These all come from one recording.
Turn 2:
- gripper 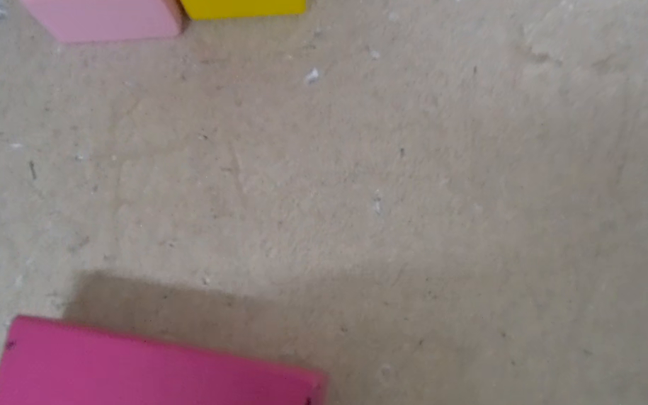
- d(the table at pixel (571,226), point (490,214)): 1.8 cm.
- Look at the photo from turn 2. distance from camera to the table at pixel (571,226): 10.5 cm.
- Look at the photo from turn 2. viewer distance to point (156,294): 10.8 cm.
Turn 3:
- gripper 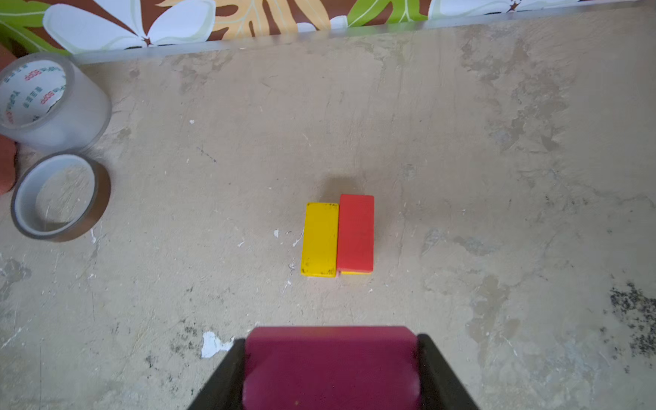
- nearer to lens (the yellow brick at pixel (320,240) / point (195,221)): The yellow brick at pixel (320,240).
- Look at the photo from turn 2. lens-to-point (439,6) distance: 12.2 cm.
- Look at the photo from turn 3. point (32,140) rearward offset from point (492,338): 3.6 cm.
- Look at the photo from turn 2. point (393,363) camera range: 10.0 cm.
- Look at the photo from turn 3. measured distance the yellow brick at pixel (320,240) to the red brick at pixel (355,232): 3.0 cm.
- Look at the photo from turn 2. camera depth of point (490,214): 10.7 cm.
